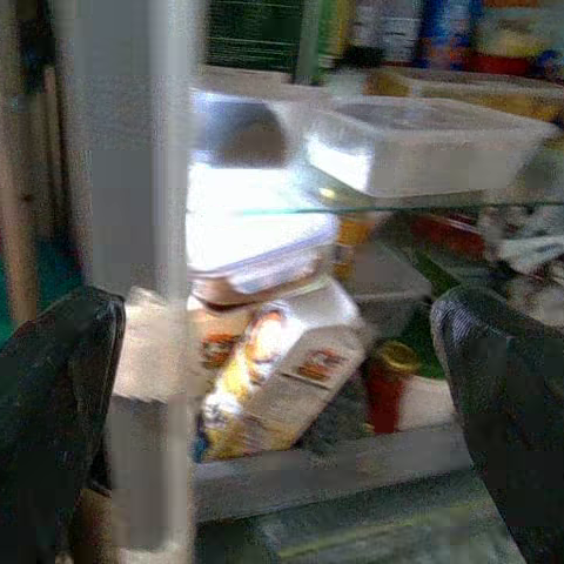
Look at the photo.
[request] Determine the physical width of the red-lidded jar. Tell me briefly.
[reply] Measured across, the red-lidded jar comes to 3.6 cm.
